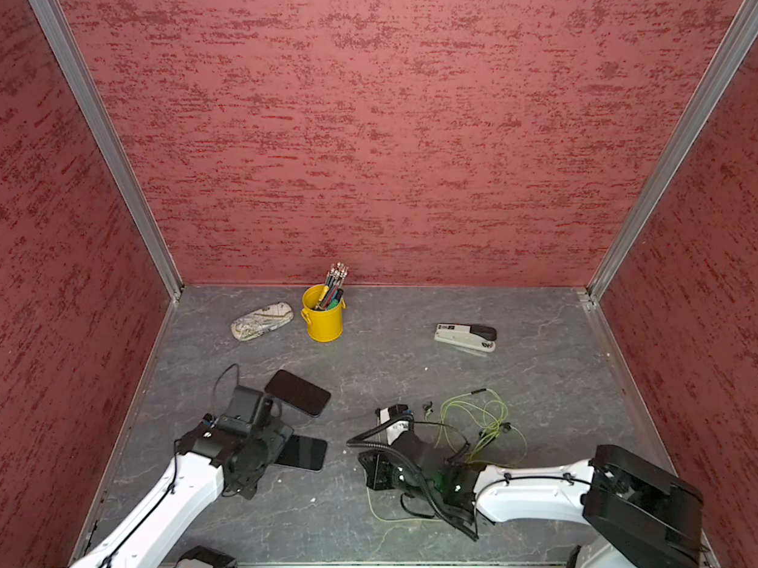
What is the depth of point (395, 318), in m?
1.178
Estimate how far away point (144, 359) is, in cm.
112.7
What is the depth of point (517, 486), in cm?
57.7
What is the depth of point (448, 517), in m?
0.641
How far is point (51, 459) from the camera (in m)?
0.787
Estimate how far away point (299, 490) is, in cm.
88.8
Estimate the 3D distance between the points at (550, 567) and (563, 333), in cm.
57.3
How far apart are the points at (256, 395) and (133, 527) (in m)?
0.237
